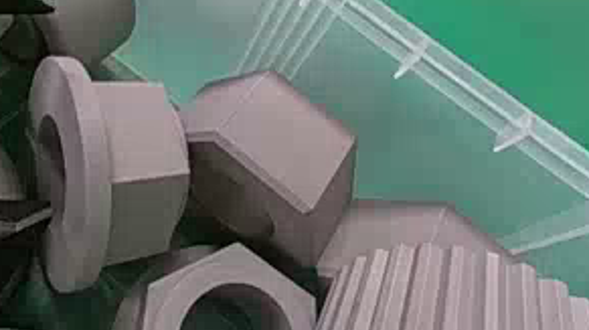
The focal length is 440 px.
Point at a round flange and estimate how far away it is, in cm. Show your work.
Location: (67, 124)
Edges: (63, 56), (82, 288)
Apparent span = √((82 - 63)² + (288 - 56)²) = 233 px
Physical span ≈ 9.3 cm
Depth = focal length · physical span / apparent span = 440 · 9.3 / 233 = 17.6 cm
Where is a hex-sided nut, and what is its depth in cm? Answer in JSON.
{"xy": [270, 148], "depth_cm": 18.2}
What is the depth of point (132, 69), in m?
0.285
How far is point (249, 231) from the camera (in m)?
0.219
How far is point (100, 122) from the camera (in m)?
0.163
